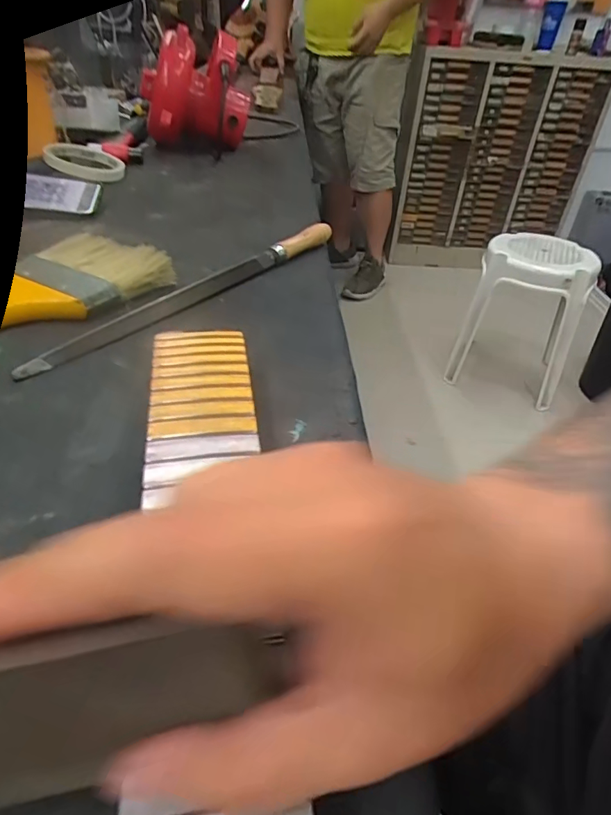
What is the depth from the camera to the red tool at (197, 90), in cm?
79.9
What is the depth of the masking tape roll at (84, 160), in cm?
71.1
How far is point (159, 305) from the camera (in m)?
0.41
